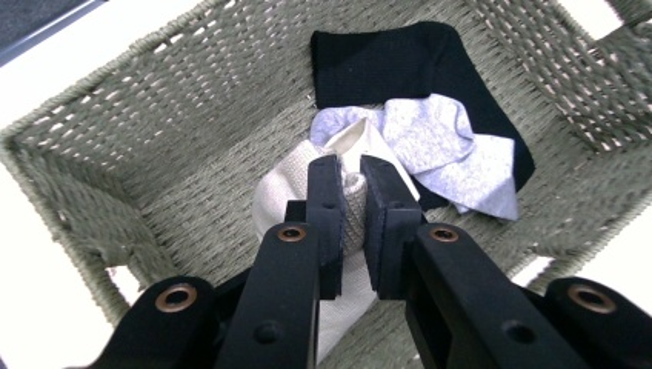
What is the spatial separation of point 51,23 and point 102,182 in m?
1.131

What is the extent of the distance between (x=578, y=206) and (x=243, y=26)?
28.0cm

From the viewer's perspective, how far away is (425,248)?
7.2cm

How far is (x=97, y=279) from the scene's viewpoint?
7.03 inches

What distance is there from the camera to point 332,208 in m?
0.082

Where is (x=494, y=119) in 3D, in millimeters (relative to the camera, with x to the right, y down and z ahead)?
(158, -62, 312)

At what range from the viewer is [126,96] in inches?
8.67

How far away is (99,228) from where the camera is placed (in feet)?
0.693

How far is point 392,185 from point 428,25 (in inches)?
11.28

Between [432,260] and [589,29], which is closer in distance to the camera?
[432,260]

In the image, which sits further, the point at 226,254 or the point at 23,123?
the point at 226,254

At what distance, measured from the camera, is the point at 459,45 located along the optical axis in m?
0.321

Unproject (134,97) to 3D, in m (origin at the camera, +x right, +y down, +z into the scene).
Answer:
(-0.130, -0.059, 0.226)

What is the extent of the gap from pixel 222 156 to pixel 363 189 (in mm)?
228

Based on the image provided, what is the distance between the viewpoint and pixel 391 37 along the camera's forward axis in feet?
1.047

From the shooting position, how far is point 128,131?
9.86 inches

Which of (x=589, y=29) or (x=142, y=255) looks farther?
(x=589, y=29)

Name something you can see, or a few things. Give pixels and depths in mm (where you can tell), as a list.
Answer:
- black cloth (400, 63): 314 mm
- cream sock (294, 191)
- grey cloth (442, 149): 280 mm
